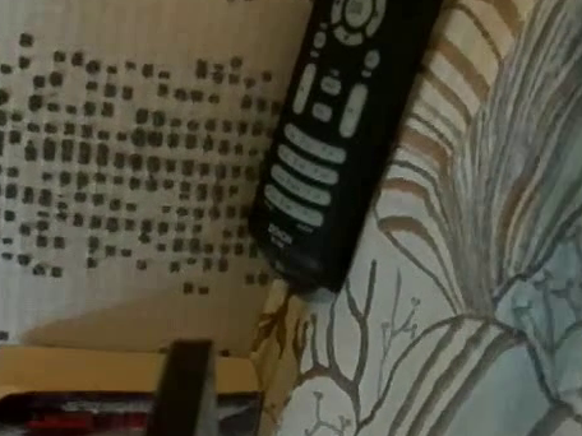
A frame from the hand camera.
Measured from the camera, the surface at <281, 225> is 366 millimeters away.
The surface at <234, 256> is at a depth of 382 millimeters.
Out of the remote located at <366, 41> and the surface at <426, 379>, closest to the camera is the surface at <426, 379>.
